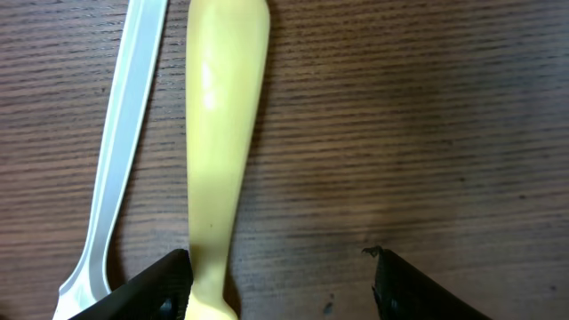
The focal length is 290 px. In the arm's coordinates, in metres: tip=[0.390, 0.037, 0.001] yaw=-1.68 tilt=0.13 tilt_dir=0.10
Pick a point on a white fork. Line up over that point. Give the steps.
White fork: pixel (84, 289)
Where the gripper would land: (284, 239)
Offset right in the picture ≈ -0.077 m
Offset up in the picture ≈ -0.022 m
Picture right, in the arm's axes = (cos(yaw), sin(yaw)) = (cos(-1.68), sin(-1.68)) = (-0.109, -0.994)
Picture up, in the arm's axes = (-sin(yaw), cos(yaw)) = (0.994, -0.109)
Move = offset right * picture right + offset up * picture up = -0.077 * (-0.109, -0.994) + (-0.022) * (0.994, -0.109) = (-0.013, 0.079) m
New position = tip + move = (0.390, 0.037) + (-0.013, 0.079) = (0.377, 0.116) m
Length of the move = sqrt((-0.013)^2 + 0.079^2) = 0.080 m
Lined up to begin with (within 0.02 m)? 0.080 >= 0.02, so no
